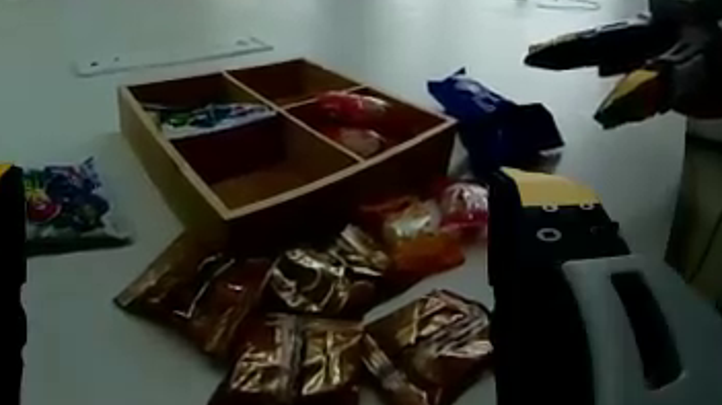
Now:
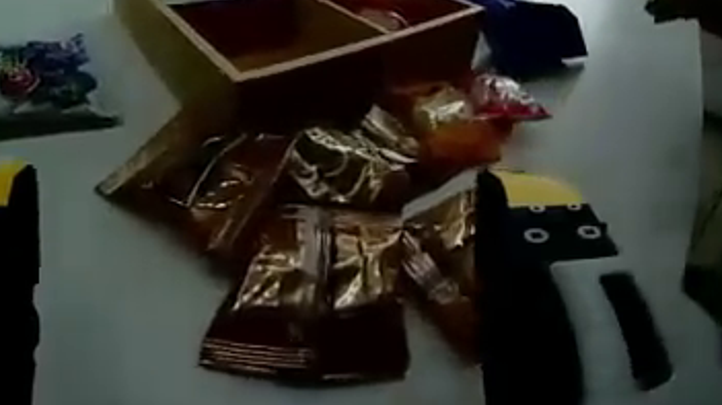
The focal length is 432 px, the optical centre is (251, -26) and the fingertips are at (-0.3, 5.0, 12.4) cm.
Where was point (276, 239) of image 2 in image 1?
[258, 342]
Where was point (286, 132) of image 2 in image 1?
[270, 255]
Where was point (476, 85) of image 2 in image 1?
[445, 196]
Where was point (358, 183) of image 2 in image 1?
[328, 296]
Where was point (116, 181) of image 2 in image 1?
[130, 295]
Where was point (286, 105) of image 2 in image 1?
[270, 233]
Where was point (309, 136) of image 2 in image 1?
[289, 257]
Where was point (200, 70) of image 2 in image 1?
[197, 203]
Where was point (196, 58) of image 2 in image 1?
[193, 193]
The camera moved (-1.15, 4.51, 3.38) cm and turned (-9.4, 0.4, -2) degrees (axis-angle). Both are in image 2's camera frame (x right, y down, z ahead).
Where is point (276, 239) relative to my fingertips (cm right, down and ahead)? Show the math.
Match in image 1: (258, 342)
Lens distortion: too large to triangulate
Depth by eye ≈ 12.8 cm
Right of the camera ≈ 0.8 cm
Down from the camera ≈ 9.1 cm
From the fingertips = (right, down, depth) - fingertips = (0.8, 9.1, 12.8) - (-0.3, 5.0, 12.4) = (1.1, 4.1, 0.4) cm
Between the fingers? no
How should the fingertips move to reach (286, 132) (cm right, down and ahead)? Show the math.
Match in image 1: (270, 255)
Lens distortion: too large to triangulate
Depth by eye ≈ 19.2 cm
Right of the camera ≈ 1.7 cm
Down from the camera ≈ 7.4 cm
From the fingertips = (right, down, depth) - fingertips = (1.7, 7.4, 19.2) - (-0.3, 5.0, 12.4) = (2.0, 2.4, 6.8) cm
Between the fingers? no
